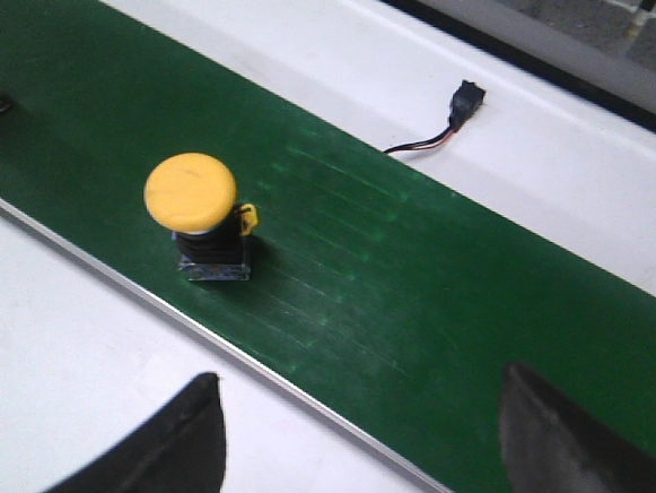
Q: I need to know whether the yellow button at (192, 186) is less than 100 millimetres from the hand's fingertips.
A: No
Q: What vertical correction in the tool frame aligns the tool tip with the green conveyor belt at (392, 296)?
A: Down 55 millimetres
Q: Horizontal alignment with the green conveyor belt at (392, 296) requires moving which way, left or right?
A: Right
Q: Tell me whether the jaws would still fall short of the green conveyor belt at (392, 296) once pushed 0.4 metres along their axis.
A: No
